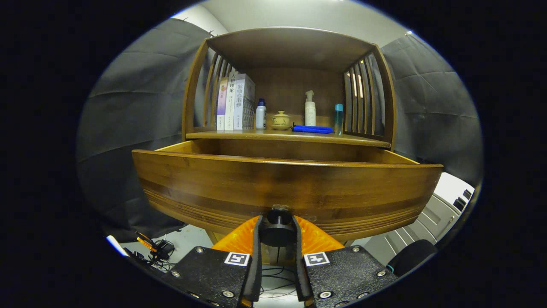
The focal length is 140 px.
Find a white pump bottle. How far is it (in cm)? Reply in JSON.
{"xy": [309, 109], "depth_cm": 50.7}
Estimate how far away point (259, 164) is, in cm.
13.1
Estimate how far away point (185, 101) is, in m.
0.274
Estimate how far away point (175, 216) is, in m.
0.168
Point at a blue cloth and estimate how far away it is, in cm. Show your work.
Location: (313, 128)
Opposite edges: (292, 128), (333, 130)
Size in pixels = √((333 − 292)² + (130 − 128)²) = 41 px
Real size ≈ 13.9 cm
Depth = focal length × real size / size in pixels = 140 × 13.9 / 41 = 47.5 cm
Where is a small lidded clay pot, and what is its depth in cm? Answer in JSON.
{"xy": [281, 120], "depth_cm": 49.5}
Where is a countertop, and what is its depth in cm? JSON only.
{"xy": [239, 135], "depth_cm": 29.6}
